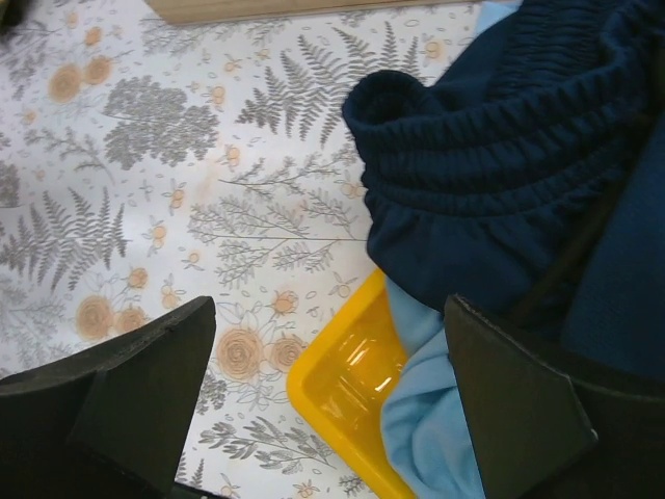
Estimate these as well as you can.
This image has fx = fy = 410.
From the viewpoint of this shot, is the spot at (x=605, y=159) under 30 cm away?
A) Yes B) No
A)
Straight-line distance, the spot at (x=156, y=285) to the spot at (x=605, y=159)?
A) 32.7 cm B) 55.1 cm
A)
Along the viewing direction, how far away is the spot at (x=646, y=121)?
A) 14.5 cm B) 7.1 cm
A)
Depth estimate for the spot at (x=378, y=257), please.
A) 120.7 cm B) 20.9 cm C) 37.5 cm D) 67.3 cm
B)
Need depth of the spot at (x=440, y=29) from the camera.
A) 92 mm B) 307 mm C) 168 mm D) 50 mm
B)
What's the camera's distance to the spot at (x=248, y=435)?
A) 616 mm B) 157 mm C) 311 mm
C)
